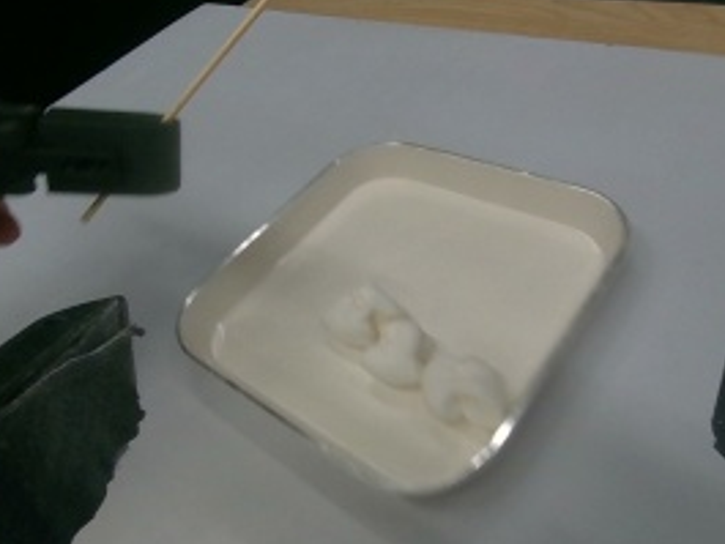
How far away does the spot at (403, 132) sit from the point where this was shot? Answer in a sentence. In this image, the depth of the spot at (403, 132) is roughly 34.5 cm.
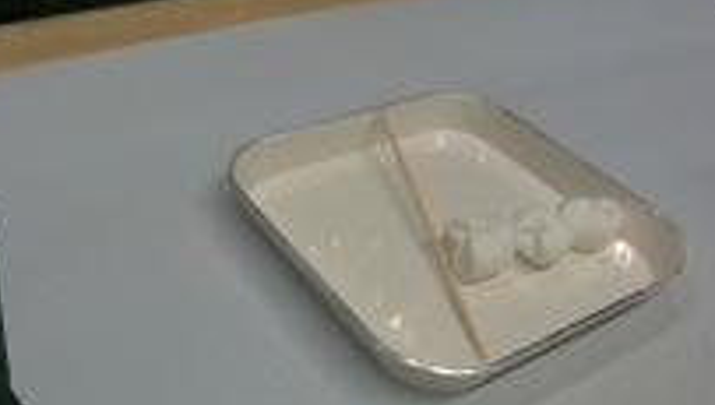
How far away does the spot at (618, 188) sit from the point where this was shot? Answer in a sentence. In this image, the depth of the spot at (618, 188) is roughly 34.0 cm.
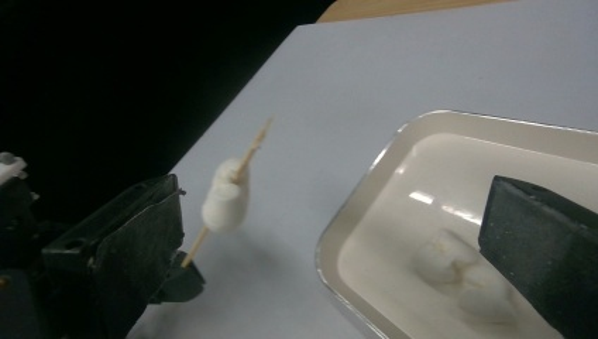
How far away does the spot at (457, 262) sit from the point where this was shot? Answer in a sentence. In this image, the depth of the spot at (457, 262) is roughly 16.3 cm.
